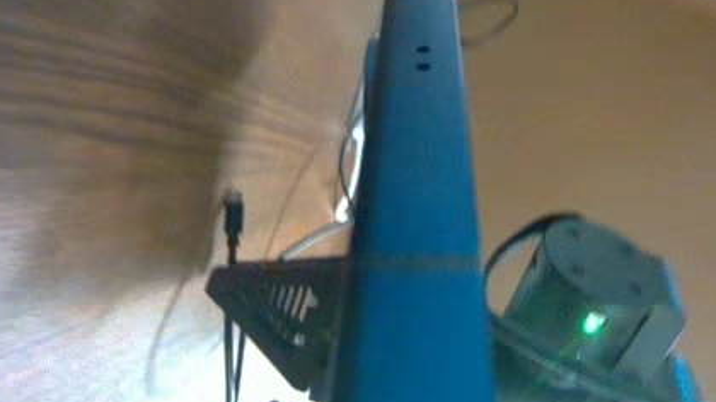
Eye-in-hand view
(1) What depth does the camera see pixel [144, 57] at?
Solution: Depth: 205 mm.
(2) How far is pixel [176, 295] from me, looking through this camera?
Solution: About 303 mm from the camera.
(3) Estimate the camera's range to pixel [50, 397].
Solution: 221 mm or so.
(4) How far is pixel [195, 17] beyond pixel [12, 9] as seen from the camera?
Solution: Depth difference is 82 mm.
